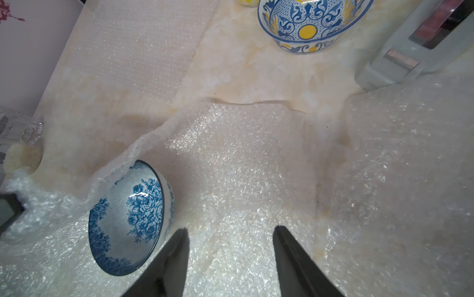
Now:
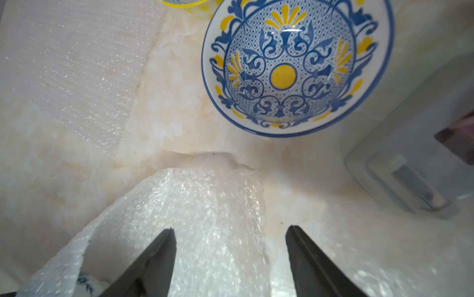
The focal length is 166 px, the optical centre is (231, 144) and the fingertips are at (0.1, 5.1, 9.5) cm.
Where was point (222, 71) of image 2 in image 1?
[267, 24]
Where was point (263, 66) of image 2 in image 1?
[292, 27]
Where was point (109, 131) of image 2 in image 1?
[169, 86]
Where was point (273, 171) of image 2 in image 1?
[303, 93]
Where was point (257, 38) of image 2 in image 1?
[289, 10]
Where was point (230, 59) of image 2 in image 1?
[272, 19]
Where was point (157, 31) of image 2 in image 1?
[210, 19]
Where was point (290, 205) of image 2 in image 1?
[317, 112]
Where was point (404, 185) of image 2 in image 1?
[393, 62]
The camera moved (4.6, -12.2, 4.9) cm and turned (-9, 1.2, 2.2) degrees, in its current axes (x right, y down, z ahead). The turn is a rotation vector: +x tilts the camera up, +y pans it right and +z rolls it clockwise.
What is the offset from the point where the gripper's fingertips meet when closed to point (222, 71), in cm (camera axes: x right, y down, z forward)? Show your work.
Match in image 1: (267, 24)
Lens distortion: small, but non-square pixels can throw off triangulation
Depth by eye ~ 14.4 cm
Right of the camera ~ -0.8 cm
Down from the camera ~ -5.8 cm
Offset = (right, down, depth) - fingertips = (-0.8, -5.8, 14.4) - (0.1, 5.1, 9.5) = (-0.9, -10.9, 4.9) cm
Would closing now pinch that exact spot? no
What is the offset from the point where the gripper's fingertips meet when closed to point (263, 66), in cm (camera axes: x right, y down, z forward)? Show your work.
Match in image 1: (292, 27)
Lens distortion: small, but non-square pixels can throw off triangulation
Depth by eye ~ 15.4 cm
Right of the camera ~ 2.9 cm
Down from the camera ~ -6.7 cm
Offset = (right, down, depth) - fingertips = (2.9, -6.7, 15.4) - (0.1, 5.1, 9.5) = (2.8, -11.8, 5.9) cm
Would closing now pinch that exact spot? no
